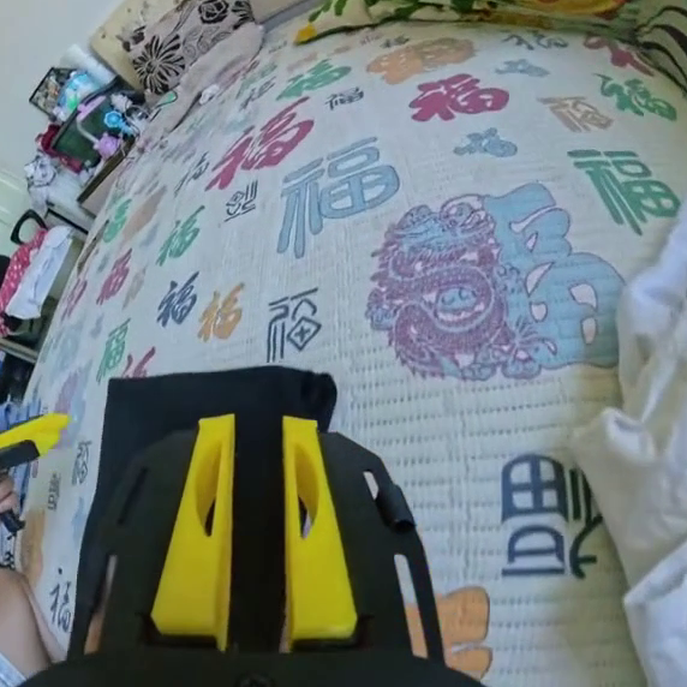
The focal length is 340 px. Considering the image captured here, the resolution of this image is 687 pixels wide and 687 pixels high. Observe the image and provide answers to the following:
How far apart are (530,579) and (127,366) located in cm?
47.0

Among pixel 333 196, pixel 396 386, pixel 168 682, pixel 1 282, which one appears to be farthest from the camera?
pixel 1 282

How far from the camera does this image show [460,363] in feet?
0.669

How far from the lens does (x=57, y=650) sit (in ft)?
0.856

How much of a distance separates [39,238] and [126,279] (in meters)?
1.350

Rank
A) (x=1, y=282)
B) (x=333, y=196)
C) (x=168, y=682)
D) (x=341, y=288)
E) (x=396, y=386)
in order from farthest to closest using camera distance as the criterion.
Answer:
(x=1, y=282) > (x=333, y=196) > (x=341, y=288) > (x=396, y=386) > (x=168, y=682)

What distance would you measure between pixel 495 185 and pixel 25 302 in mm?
1622

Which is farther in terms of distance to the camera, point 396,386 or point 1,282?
point 1,282

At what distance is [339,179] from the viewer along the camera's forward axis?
0.346 metres

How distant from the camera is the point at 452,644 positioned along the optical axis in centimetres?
12.7

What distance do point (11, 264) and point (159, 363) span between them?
1789 millimetres

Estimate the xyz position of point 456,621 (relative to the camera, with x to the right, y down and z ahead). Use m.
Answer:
(0.069, 0.136, 0.133)

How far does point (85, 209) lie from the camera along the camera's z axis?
154.8 cm

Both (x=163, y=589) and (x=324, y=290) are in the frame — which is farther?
(x=324, y=290)

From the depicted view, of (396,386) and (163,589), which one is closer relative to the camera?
(163,589)

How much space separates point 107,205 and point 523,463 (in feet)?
4.492

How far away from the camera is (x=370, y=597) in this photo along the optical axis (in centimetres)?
5.6

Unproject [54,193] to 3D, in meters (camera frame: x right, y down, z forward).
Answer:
(-1.547, -0.994, 1.411)

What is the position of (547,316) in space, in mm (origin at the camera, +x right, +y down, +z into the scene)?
(127, -22, 198)

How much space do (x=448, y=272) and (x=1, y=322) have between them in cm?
177.0

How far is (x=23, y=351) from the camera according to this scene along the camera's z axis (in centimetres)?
163.1

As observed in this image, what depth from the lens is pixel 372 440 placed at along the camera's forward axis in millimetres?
204

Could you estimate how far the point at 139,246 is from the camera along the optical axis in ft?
1.850
